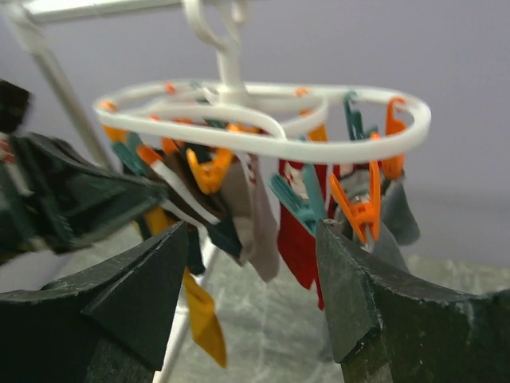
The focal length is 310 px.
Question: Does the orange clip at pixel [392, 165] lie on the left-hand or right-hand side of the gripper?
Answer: right

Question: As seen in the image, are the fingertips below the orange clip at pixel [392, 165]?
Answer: Yep

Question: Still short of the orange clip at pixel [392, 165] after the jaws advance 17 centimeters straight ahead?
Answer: Nope

